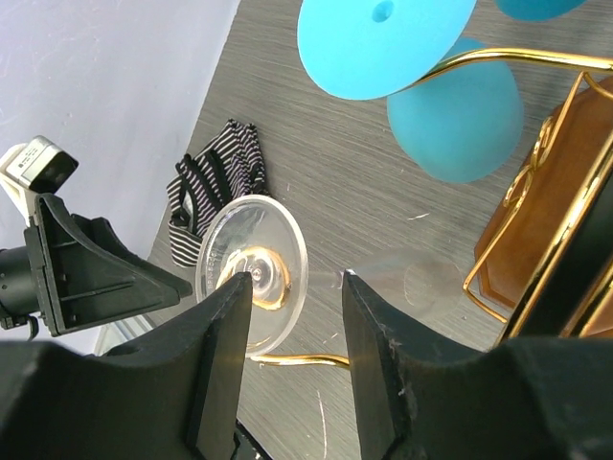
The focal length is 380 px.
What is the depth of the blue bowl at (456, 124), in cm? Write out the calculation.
Actual size ≈ 7.6 cm
Edges: (403, 149), (521, 102)
Size in pixels = √((521 - 403)² + (149 - 102)²) = 127 px
Distance = focal length × actual size / size in pixels = 380 × 7.6 / 127 = 22.7 cm
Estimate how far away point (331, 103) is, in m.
0.485
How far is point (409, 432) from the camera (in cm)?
6.4
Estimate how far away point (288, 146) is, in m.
0.523
